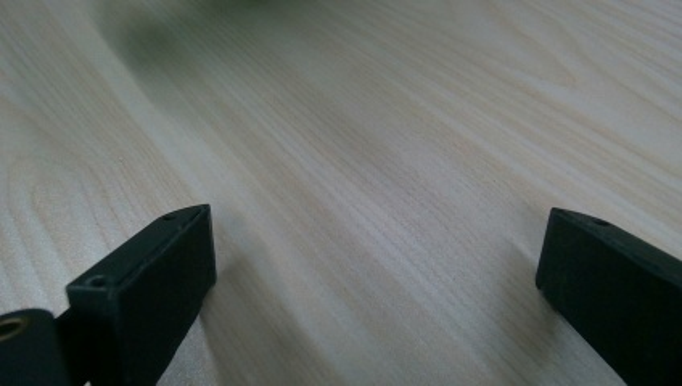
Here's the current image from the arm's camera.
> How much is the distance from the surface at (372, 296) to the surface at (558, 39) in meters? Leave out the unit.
0.132
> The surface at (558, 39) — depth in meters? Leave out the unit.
0.144
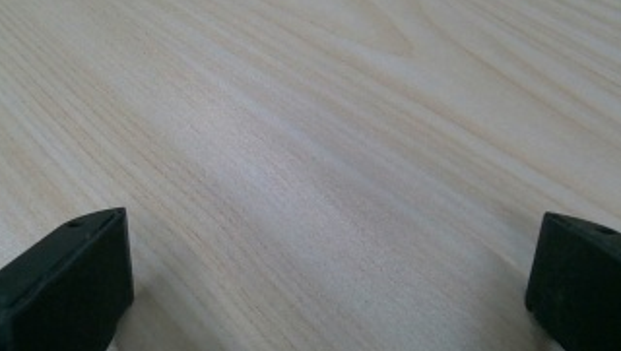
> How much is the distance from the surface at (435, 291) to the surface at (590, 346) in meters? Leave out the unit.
0.032
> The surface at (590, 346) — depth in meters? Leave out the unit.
0.072
